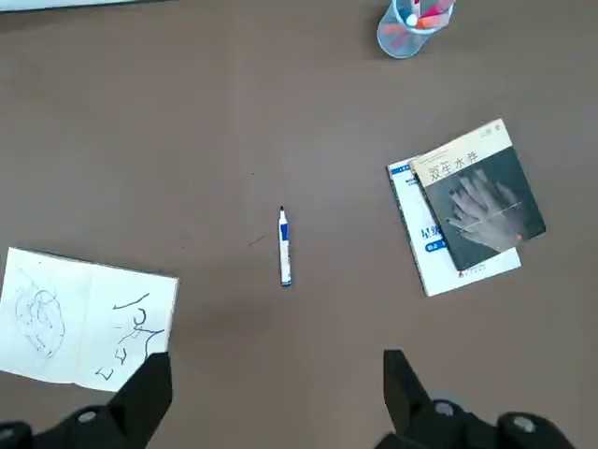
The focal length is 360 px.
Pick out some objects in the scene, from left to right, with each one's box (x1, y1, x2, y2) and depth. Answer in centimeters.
1. open notebook: [0, 248, 178, 391], 61.5 cm
2. blue and white marker: [278, 207, 292, 287], 61.7 cm
3. blue plastic pen cup: [377, 0, 454, 59], 57.0 cm
4. white book: [388, 158, 520, 297], 62.8 cm
5. blue and white marker: [398, 7, 419, 27], 52.6 cm
6. book with hand cover: [411, 119, 546, 270], 60.5 cm

